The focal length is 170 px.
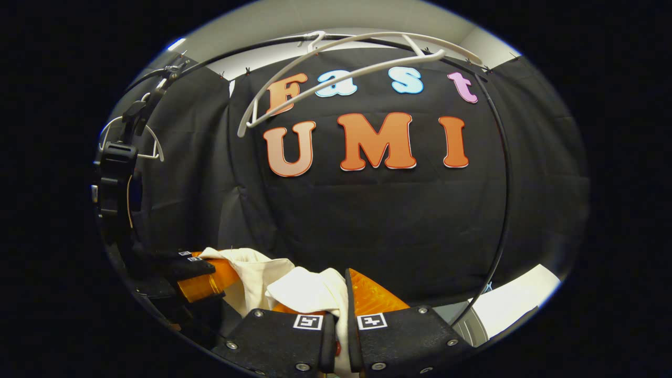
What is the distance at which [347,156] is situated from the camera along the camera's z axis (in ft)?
2.675

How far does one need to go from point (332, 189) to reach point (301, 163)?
23.2 cm

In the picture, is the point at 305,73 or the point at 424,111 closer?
the point at 424,111

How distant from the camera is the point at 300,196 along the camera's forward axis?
887 millimetres

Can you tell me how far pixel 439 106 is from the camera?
2.269ft

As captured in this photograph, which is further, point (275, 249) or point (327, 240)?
point (275, 249)

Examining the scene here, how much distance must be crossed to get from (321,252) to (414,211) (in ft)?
1.856

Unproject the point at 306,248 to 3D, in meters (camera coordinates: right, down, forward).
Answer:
(-0.181, 0.364, 0.920)

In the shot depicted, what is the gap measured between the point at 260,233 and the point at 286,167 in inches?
20.42

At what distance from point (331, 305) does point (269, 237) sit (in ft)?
3.502

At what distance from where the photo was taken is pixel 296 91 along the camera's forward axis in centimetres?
84.4

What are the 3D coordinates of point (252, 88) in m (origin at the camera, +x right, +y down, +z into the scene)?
(-0.625, -0.877, 0.890)

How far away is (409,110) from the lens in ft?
2.402

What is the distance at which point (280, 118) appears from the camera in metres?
0.871

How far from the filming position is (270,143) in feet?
2.927

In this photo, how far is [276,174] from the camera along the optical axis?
905 millimetres

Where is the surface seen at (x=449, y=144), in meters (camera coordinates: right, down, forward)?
(0.589, -0.291, 0.702)

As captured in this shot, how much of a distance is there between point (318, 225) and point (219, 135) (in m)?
0.932

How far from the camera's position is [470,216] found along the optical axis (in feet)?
2.284

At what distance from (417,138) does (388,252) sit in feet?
2.240
